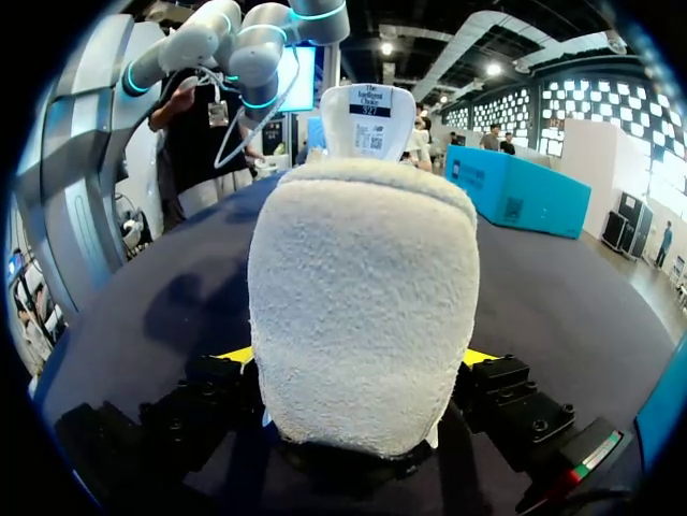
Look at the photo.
From the point at (346,128) to the tongue at pixel (367,119) it is 1.9 cm.
The 3D distance between the point at (190,202) and the point at (293,123) comes to 378.7 cm.
Of the point at (386,109) and the point at (210,126), the camera is closer to the point at (386,109).
The distance from the point at (210,126) to the point at (223,323) is 81.8 cm.
The point at (293,123) is at a depth of 354.1 cm.
Ranking the point at (190,202) and the point at (346,128) by depth, the farther comes out as the point at (190,202).
From the viewpoint, the point at (223,323) is farther than the point at (317,389) by approximately 10.6 cm.
